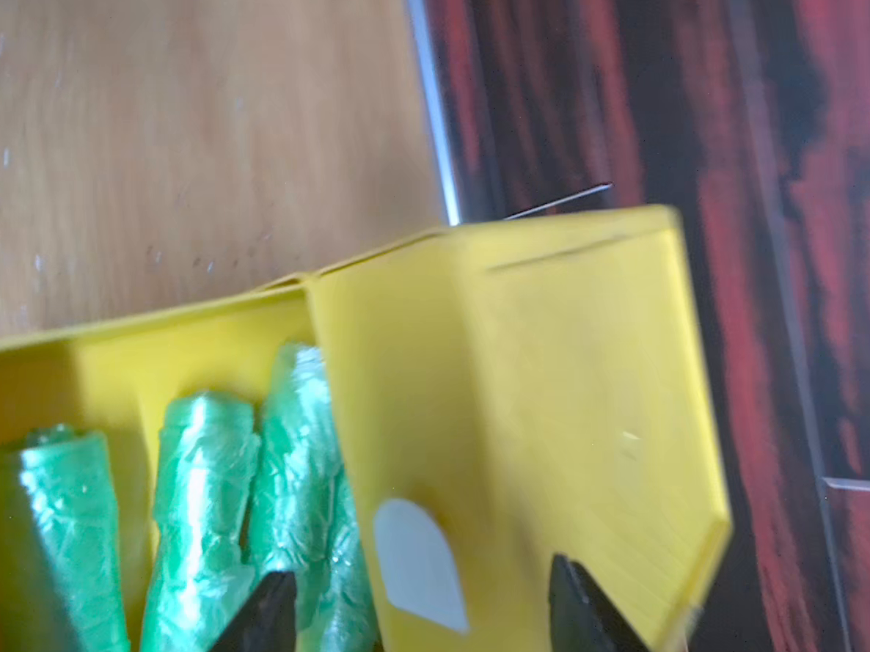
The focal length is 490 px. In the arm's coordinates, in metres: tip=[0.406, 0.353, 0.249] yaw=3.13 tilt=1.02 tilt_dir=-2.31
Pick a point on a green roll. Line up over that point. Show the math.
Green roll: pixel (48, 488)
Where the gripper would land: (135, 507)
Offset right in the picture ≈ -0.036 m
Offset up in the picture ≈ 0.011 m
Picture right, in the arm's axes = (cos(yaw), sin(yaw)) = (cos(3.13), sin(3.13)) = (-1.000, 0.012)
Picture up, in the arm's axes = (-sin(yaw), cos(yaw)) = (-0.012, -1.000)
Move = offset right × picture right + offset up × picture up = -0.036 × (-1.000, 0.012) + 0.011 × (-0.012, -1.000) = (0.036, -0.011) m
Goal = tip + move = (0.406, 0.353) + (0.036, -0.011) = (0.442, 0.342) m
Distance to move = √(0.036² + (-0.011)²) = 0.038 m
Lined up before the move (within 0.02 m)? 0.038 ≥ 0.02, so no
